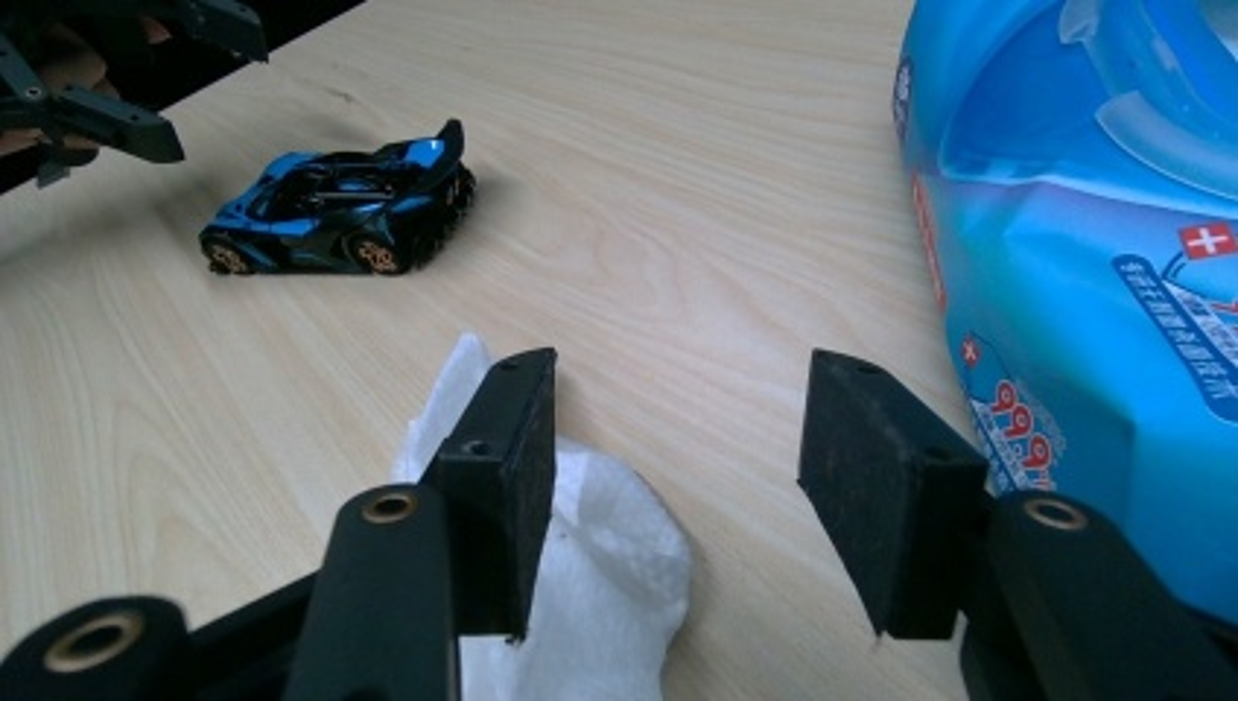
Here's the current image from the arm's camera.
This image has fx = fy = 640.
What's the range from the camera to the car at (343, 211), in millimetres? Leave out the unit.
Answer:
267
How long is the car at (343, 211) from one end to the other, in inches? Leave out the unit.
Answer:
5.0
